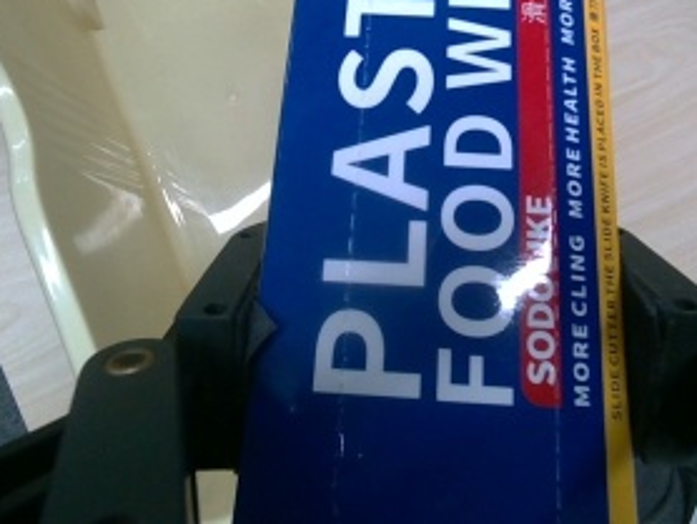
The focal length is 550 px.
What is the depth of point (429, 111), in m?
0.089
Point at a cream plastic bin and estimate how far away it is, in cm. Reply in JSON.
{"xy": [116, 18], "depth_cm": 34.9}
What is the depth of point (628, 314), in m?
0.080
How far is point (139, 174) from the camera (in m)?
0.329
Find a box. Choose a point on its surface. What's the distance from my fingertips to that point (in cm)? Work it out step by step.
Where the fingertips would meet: pixel (420, 259), depth ≈ 11.4 cm
Box: pixel (437, 414), depth ≈ 7.6 cm
Forward = object depth − fingertip depth = 7.6 − 11.4 = -3.8 cm
Right of the fingertips ≈ -0.1 cm
Down from the fingertips ≈ 1.9 cm
Straight-line distance = √(forward² + right² + down²) = √((-3.8)² + (-0.1)² + 1.9²) = 4.2 cm
